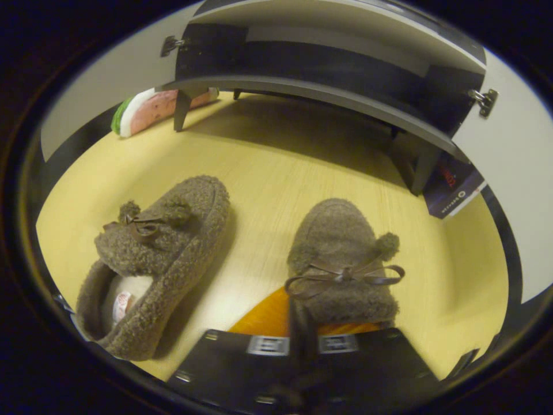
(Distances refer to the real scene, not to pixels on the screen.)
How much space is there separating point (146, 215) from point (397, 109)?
0.341m

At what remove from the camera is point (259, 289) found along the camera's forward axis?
15.0cm

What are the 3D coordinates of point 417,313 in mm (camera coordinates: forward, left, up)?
(133, -155, -139)

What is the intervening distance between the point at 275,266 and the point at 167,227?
0.103 m

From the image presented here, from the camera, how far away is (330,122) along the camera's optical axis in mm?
409

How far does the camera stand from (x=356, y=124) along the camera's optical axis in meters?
0.435

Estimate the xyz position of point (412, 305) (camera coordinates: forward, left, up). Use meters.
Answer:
(0.140, -0.150, -0.128)

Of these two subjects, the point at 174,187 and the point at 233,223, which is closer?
the point at 174,187

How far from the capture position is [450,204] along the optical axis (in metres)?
0.203

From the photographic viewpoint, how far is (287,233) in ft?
0.627

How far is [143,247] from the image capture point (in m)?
0.091

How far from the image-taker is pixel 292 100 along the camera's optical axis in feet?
1.652

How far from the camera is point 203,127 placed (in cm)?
32.2

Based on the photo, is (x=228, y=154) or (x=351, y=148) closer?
(x=228, y=154)

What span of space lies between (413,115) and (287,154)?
0.765ft

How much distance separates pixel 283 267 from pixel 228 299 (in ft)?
0.199

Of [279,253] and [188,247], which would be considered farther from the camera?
[279,253]

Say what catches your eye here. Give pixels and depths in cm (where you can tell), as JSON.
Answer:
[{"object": "dark blue packet", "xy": [455, 187], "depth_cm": 18.3}, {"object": "cabinet", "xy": [322, 95], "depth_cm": 18.5}, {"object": "watermelon-slice toy", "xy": [150, 109]}]
